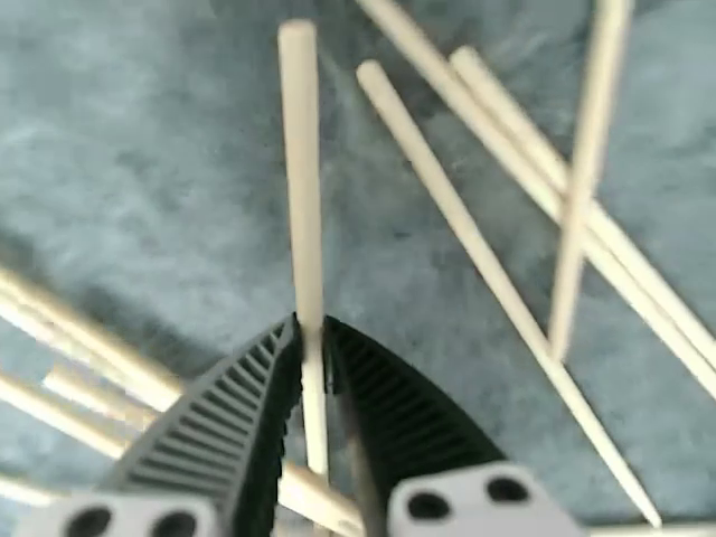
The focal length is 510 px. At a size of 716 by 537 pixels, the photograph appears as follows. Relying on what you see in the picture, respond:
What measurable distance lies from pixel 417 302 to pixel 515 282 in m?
0.03

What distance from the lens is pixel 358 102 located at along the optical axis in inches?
4.58

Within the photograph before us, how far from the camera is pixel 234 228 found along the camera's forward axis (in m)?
0.13

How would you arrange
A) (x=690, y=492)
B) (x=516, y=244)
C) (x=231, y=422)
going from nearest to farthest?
(x=231, y=422) < (x=516, y=244) < (x=690, y=492)

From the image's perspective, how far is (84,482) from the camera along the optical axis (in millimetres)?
183

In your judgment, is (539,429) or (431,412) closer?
(431,412)

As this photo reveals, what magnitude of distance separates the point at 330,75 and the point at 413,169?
0.097 feet

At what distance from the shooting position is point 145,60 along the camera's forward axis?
4.45 inches

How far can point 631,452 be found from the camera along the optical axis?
6.83 inches

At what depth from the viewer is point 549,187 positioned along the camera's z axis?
0.12 m

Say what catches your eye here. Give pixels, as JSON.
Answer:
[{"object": "wooden chopstick", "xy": [300, 168]}]

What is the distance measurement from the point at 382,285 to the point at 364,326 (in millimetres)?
15

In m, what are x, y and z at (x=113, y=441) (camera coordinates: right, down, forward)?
(-0.078, 0.058, 0.170)

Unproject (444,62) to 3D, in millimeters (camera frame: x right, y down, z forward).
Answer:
(21, -44, 110)

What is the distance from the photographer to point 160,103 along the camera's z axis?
0.12m

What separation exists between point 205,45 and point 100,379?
10.6 centimetres

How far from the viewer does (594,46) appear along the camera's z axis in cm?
10.8

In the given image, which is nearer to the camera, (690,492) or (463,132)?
(463,132)
